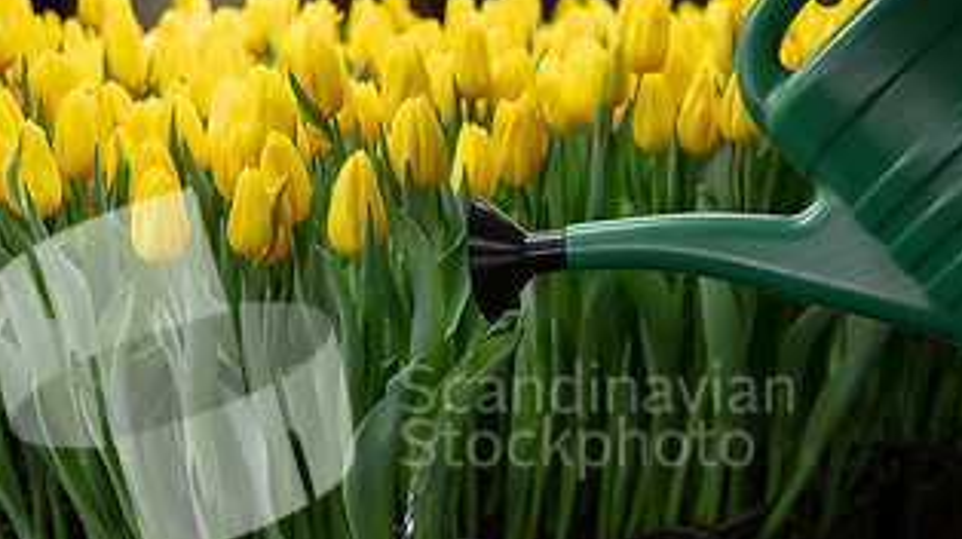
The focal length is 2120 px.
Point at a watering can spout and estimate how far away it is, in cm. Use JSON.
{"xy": [709, 249], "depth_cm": 114.2}
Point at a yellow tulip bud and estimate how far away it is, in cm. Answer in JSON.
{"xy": [356, 206], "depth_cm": 128.2}
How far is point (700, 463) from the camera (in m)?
1.696
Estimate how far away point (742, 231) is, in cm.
113.6
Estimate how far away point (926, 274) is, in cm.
109.7
